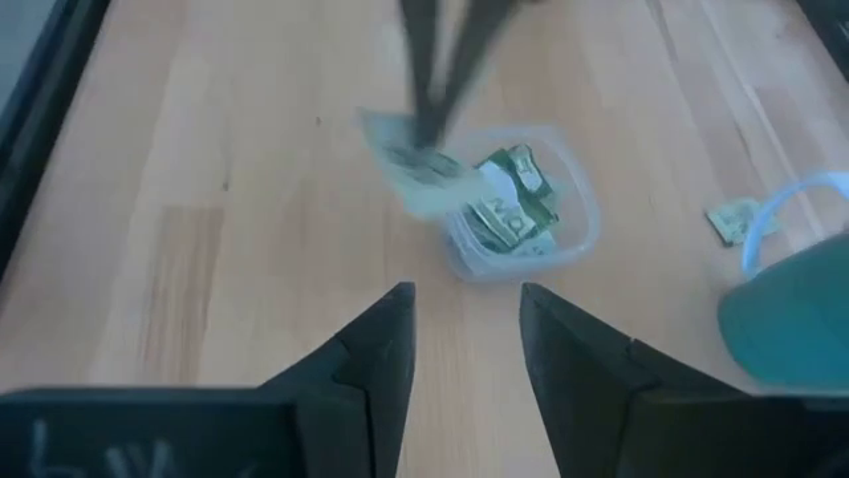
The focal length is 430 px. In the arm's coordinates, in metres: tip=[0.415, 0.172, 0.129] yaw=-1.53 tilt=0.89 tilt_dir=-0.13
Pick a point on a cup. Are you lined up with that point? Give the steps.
Cup: at (793, 319)
Going straight down, the gripper lands at: (390, 397)
Gap right in the picture ≈ 0.226 m
Gap up in the picture ≈ 0.044 m
Picture right, in the arm's axes = (cos(yaw), sin(yaw)) = (cos(-1.53), sin(-1.53)) = (0.041, -0.999)
Picture up, in the arm's axes = (-sin(yaw), cos(yaw)) = (0.999, 0.041)
Move = gap right × picture right + gap up × picture up = 0.226 × (0.041, -0.999) + 0.044 × (0.999, 0.041) = (0.053, -0.224) m
Goal = tip + move = (0.415, 0.172) + (0.053, -0.224) = (0.468, -0.052) m
Length of the move = √(0.053² + (-0.224)²) = 0.230 m
Lined up (within 0.02 m)? 0.230 ≥ 0.02, so no
